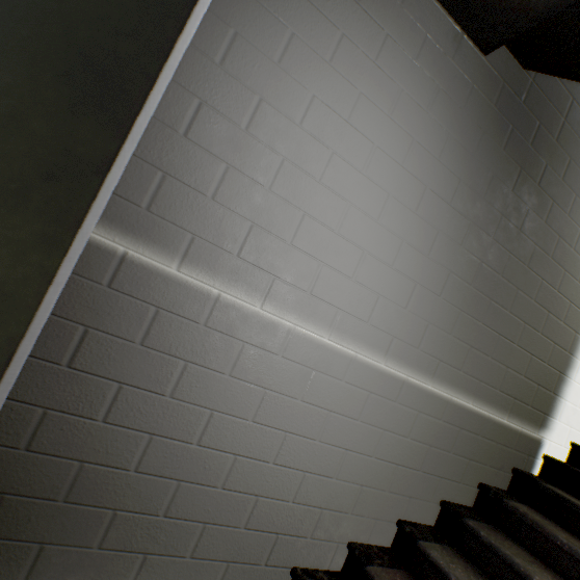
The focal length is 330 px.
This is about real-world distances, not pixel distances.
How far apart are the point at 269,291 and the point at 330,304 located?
1.08 ft

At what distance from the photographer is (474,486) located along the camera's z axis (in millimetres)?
2240

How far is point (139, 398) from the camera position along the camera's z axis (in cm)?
137

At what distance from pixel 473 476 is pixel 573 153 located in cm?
233

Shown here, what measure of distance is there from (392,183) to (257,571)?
2096 mm

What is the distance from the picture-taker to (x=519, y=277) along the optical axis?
2216 millimetres

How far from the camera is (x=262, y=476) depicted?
162 centimetres

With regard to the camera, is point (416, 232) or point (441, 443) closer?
point (416, 232)

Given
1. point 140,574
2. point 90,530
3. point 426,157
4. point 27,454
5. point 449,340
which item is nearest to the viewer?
point 27,454

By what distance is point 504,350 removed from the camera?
2228 mm

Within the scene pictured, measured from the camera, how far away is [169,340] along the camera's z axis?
4.57ft

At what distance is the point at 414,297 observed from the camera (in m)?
1.88

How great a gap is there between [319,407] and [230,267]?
86cm

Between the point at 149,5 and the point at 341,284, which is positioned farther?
the point at 341,284

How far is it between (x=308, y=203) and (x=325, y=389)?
3.08 ft

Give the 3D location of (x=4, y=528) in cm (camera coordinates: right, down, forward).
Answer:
(-106, 89, 123)

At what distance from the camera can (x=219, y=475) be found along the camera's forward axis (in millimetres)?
1531

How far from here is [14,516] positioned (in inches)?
48.6

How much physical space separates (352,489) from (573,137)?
2.73 meters

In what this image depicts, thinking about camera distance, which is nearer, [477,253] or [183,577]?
[183,577]

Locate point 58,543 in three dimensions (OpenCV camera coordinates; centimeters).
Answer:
(-91, 100, 130)

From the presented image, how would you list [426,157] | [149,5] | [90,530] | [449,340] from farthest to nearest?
[449,340] > [426,157] > [90,530] > [149,5]

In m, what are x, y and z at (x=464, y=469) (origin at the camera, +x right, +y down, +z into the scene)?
(1.15, 1.19, 2.18)
